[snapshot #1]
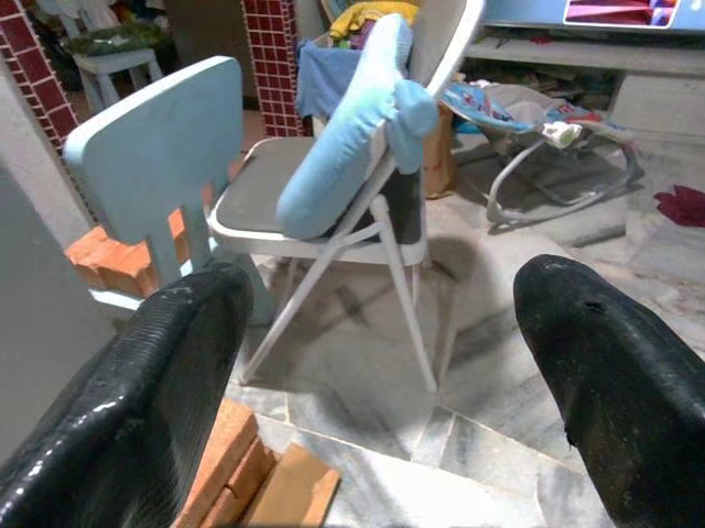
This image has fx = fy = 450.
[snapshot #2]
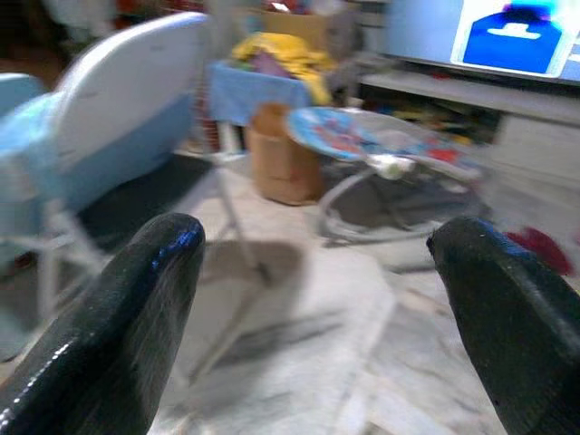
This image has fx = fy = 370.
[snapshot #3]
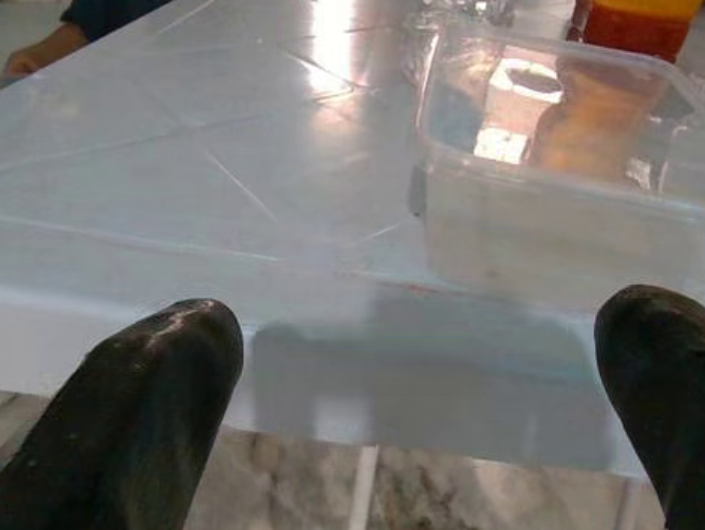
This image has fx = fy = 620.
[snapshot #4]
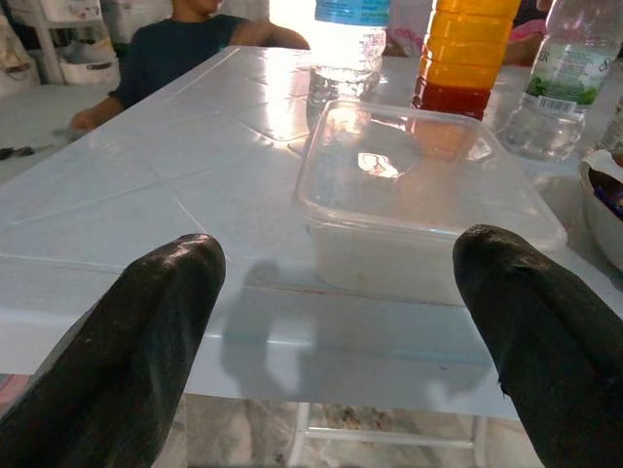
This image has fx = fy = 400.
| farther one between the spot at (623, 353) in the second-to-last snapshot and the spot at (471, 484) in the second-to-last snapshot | spot at (471, 484) in the second-to-last snapshot |
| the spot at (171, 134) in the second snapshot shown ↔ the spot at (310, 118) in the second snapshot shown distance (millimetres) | 544 |
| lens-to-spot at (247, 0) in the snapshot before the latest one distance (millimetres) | 529 |
